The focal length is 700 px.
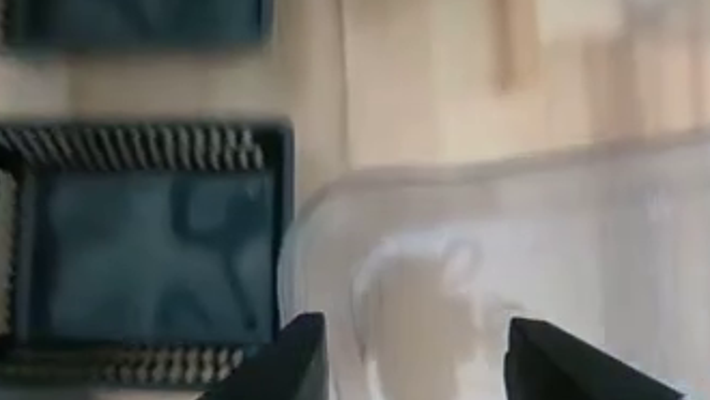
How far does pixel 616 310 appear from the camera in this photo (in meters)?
0.322

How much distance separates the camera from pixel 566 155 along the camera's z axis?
0.332 meters

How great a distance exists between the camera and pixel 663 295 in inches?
12.63

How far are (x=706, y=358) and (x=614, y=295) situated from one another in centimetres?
5.0

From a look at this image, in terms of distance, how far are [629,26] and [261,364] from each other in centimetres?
31.0

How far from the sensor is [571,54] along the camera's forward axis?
338mm

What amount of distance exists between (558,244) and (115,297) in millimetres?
213

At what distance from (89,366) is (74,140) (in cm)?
10.1

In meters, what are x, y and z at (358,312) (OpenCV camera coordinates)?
(0.002, 0.053, 0.329)

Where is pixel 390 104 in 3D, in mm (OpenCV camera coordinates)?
(17, -46, 340)

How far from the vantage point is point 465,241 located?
1.082 ft

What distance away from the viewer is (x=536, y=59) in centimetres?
33.8

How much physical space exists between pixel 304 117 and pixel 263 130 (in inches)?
2.10

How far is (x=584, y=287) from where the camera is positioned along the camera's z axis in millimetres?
324

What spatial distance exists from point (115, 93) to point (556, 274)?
23.2cm

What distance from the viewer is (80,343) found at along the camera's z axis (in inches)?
13.03

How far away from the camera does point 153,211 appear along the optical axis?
33.9 centimetres

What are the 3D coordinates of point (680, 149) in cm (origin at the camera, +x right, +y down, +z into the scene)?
(15.5, -2.4, 32.9)
